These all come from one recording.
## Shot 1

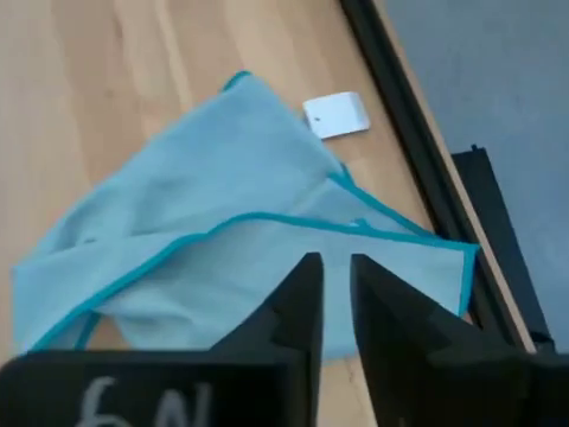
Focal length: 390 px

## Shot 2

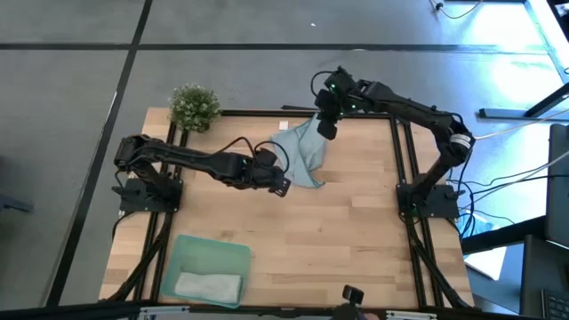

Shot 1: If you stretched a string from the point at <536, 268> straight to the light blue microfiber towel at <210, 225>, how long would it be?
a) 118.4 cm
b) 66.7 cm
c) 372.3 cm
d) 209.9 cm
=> a) 118.4 cm
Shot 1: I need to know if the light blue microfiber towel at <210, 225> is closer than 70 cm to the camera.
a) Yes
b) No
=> a) Yes
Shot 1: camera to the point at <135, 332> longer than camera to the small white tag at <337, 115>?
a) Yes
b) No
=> b) No
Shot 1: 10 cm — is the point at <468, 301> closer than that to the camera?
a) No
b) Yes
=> a) No
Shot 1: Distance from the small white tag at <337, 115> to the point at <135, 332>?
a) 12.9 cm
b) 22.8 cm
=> b) 22.8 cm
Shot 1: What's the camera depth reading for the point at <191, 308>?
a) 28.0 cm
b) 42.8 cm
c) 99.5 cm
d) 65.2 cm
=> a) 28.0 cm
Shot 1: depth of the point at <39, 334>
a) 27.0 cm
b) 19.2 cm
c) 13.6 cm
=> a) 27.0 cm
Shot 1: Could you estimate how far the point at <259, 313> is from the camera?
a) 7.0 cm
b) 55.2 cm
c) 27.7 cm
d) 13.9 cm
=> a) 7.0 cm
